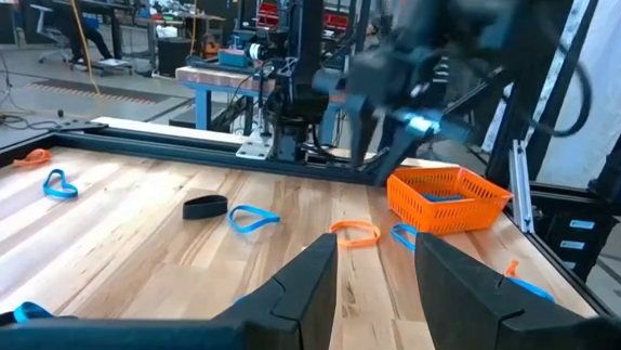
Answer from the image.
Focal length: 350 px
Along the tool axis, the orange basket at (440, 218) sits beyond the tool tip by 31.1 cm.
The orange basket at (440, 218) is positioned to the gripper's right.
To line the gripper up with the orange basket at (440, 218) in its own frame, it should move 10.6 cm to the right and 13.2 cm down.
